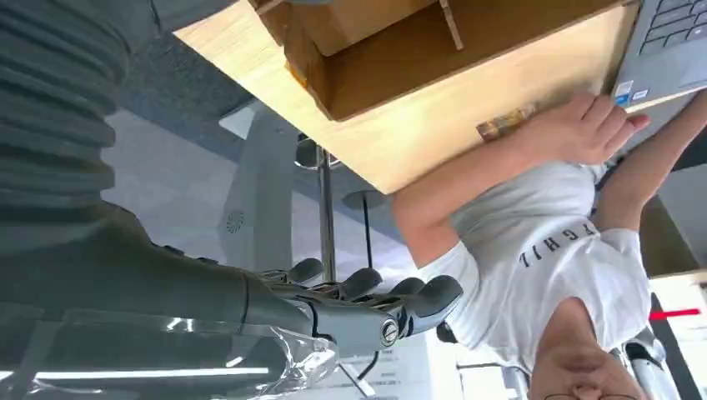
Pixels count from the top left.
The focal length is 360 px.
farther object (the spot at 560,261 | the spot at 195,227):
The spot at 195,227
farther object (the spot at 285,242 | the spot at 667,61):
The spot at 285,242
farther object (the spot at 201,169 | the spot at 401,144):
The spot at 201,169
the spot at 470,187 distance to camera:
56.7 centimeters
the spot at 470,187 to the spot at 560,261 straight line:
32.3 centimeters
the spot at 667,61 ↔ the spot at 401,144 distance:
31.8 centimeters
